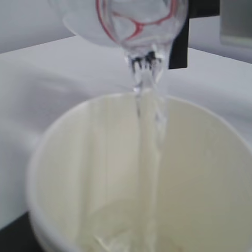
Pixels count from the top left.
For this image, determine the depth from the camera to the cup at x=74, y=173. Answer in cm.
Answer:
about 10.1 centimetres
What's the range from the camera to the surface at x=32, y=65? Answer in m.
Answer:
about 0.394 metres
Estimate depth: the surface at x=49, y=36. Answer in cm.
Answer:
about 52.4 centimetres
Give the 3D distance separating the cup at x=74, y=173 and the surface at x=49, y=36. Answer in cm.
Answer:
about 48.6 centimetres
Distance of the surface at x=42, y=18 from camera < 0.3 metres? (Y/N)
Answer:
N
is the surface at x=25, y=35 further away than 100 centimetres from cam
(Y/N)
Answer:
N
